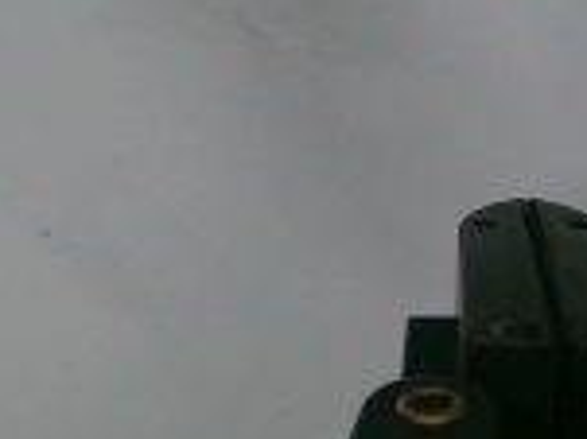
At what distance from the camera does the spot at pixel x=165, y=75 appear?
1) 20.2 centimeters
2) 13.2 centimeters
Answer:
1)
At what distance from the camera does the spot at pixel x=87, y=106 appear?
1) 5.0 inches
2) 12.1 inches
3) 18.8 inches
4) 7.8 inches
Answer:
4)
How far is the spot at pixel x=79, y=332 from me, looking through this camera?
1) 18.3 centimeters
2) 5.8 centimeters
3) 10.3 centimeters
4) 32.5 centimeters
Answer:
1)
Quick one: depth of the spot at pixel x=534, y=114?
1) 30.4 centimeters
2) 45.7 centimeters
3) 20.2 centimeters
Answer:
3)
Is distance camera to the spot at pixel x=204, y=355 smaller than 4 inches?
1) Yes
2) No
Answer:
2)
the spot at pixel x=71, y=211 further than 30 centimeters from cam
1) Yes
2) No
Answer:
2)
